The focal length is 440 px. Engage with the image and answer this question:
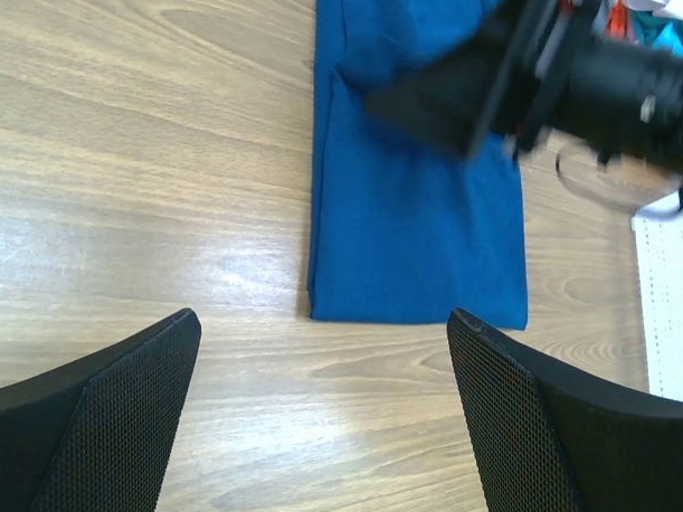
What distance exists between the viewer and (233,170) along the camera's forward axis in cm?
27.0

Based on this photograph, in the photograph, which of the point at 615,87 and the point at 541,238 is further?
the point at 541,238

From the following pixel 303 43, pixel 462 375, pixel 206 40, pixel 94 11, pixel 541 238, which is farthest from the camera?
pixel 541 238

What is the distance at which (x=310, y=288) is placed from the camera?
0.942 feet

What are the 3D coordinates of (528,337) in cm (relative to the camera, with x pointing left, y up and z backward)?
(-18.0, -7.8, -41.8)

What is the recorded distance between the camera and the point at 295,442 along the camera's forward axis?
0.27 meters

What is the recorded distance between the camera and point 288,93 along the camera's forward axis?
0.30 metres

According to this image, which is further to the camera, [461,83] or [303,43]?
[303,43]

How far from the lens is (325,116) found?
310mm

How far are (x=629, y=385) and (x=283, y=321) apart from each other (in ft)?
1.54

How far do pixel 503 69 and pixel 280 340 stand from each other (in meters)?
0.19

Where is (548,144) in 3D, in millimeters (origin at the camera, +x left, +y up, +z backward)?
(-226, 122, -479)

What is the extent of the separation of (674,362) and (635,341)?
0.315 feet

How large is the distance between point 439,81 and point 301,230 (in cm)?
12.4

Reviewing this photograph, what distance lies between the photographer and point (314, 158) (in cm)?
30.2

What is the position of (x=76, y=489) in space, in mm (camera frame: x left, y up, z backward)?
(50, -44, -81)

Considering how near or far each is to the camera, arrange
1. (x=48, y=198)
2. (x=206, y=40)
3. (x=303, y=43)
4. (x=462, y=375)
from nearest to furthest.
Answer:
(x=462, y=375) → (x=48, y=198) → (x=206, y=40) → (x=303, y=43)

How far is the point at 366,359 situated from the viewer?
31.0 centimetres

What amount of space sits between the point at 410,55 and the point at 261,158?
152 millimetres

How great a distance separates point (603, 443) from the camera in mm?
62

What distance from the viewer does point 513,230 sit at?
400 millimetres

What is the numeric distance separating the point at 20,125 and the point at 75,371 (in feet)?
0.58

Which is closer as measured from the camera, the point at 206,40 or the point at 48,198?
the point at 48,198
